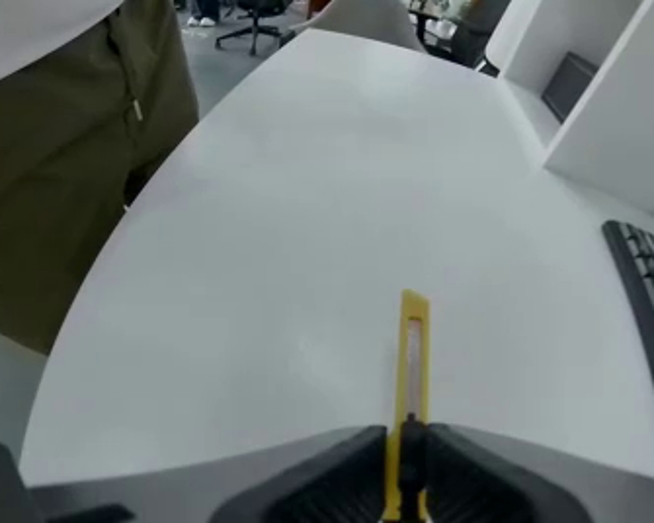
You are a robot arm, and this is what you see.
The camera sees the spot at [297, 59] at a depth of 36 cm.
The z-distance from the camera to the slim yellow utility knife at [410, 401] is 11 cm.
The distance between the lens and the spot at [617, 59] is 16 cm.
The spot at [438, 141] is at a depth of 27 cm.
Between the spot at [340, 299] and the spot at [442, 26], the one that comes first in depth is the spot at [340, 299].
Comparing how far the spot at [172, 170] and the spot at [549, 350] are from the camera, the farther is the spot at [172, 170].
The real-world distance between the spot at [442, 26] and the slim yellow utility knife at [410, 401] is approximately 253 cm.
